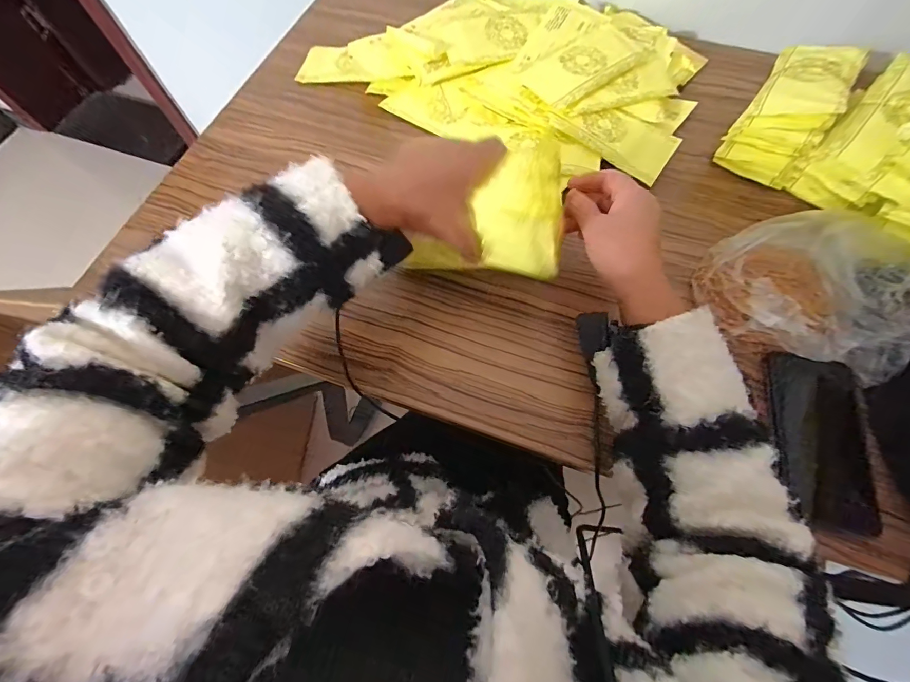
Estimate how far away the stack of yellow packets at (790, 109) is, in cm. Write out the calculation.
Edge pixels: (837, 46), (747, 179)
Real size ≈ 19.8 cm
Size in pixels = √((837 - 747)² + (179 - 46)²) = 161 px
Focal length ≈ 380 px
Distance = focal length × real size / size in pixels = 380 × 19.8 / 161 = 46.7 cm
